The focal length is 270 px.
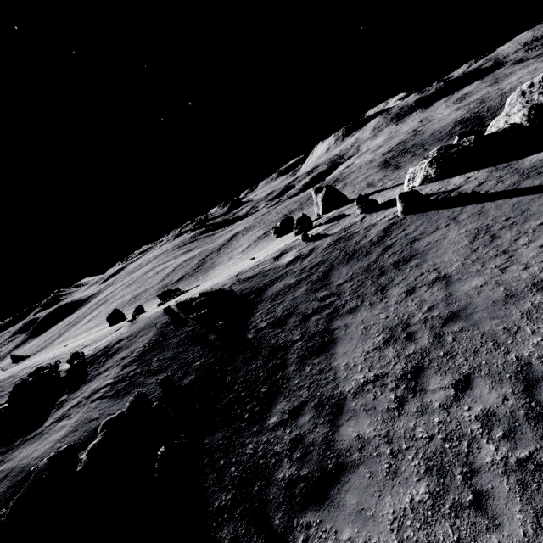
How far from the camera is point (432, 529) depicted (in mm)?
4438

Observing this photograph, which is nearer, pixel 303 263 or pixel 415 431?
pixel 415 431

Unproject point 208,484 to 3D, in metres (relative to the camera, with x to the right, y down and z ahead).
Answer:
(-1.56, 5.26, 6.69)

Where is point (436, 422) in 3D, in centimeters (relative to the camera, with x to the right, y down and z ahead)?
(350, 321, 575)

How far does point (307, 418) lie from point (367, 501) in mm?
2276

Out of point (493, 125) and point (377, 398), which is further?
point (493, 125)

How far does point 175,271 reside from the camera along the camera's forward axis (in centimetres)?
7669

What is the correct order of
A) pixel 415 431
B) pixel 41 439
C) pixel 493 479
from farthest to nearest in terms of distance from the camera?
pixel 41 439, pixel 415 431, pixel 493 479

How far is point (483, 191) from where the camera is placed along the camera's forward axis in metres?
14.1

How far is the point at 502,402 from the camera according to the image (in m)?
5.50

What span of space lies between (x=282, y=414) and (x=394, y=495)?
3272 mm

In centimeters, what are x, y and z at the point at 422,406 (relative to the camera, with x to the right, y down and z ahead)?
(344, 307, 617)

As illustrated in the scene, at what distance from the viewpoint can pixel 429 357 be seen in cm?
715

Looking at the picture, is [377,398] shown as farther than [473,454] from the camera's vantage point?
Yes

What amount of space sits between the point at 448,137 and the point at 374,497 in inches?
2662

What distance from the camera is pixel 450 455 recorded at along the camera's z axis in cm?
516

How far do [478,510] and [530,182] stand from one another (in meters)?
14.2

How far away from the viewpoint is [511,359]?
6.15 m

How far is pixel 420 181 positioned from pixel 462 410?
19.9 m

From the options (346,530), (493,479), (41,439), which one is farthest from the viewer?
(41,439)

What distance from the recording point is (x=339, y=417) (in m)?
6.90

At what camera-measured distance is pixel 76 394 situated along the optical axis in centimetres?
1262

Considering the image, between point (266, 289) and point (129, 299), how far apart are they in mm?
68463
